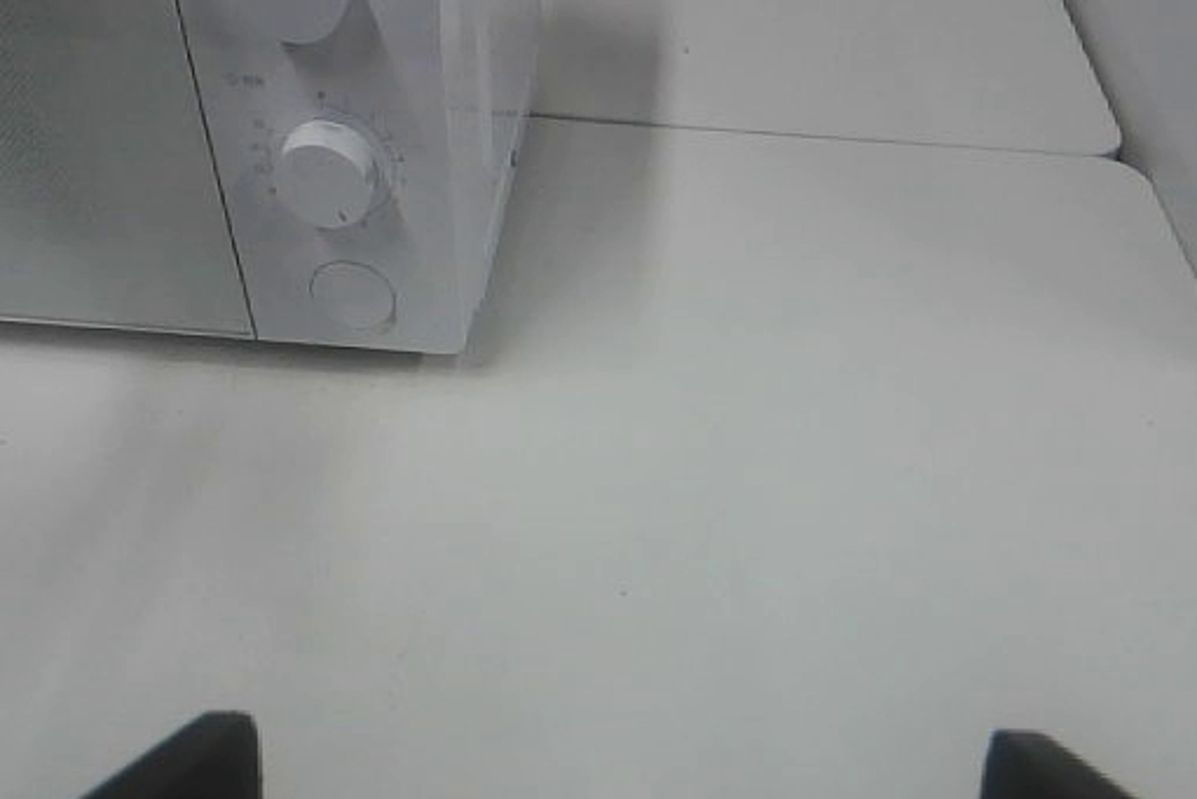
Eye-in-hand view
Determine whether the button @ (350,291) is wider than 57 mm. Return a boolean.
false
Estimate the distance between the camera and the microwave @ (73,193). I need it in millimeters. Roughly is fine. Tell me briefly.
I'd say 470 mm.
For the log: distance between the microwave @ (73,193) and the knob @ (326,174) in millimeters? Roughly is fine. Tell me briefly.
Looks like 112 mm.
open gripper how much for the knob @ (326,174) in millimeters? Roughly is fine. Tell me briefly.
That'd be about 38 mm.
